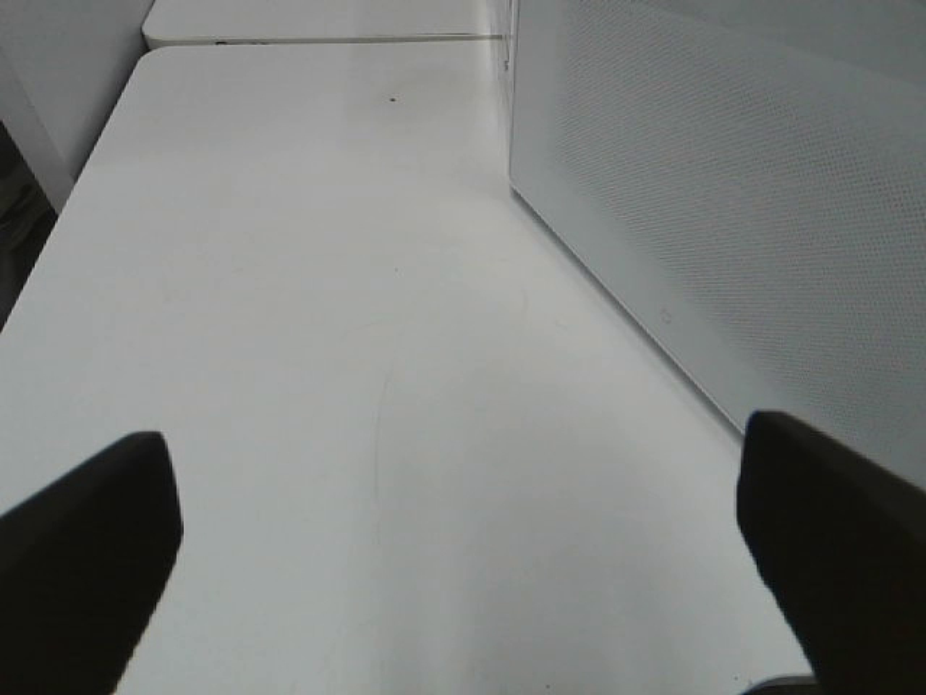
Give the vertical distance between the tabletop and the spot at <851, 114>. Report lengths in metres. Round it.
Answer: roughly 0.20 meters
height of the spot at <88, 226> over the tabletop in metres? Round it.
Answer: roughly 0.00 meters
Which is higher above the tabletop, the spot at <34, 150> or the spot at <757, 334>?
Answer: the spot at <757, 334>
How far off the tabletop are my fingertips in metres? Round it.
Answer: roughly 0.25 meters
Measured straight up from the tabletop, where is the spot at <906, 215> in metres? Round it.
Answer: roughly 0.18 meters
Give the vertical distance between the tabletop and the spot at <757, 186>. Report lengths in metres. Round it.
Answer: roughly 0.15 meters
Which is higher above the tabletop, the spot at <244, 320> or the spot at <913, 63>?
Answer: the spot at <913, 63>
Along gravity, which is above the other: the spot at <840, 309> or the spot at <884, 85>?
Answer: the spot at <884, 85>
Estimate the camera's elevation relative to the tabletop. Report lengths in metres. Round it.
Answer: roughly 0.36 meters
